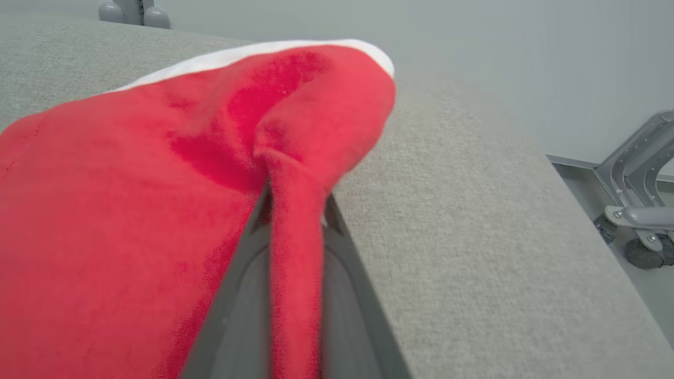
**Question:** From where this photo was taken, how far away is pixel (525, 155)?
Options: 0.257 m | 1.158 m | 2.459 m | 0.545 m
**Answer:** 0.257 m

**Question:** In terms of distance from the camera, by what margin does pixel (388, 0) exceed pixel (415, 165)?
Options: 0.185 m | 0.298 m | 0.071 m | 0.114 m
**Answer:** 0.298 m

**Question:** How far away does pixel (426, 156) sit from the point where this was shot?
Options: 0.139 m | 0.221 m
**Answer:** 0.221 m

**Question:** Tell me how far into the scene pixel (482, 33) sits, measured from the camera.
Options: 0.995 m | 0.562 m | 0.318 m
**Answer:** 0.562 m

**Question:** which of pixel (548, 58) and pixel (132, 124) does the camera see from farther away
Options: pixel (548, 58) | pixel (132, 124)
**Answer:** pixel (548, 58)

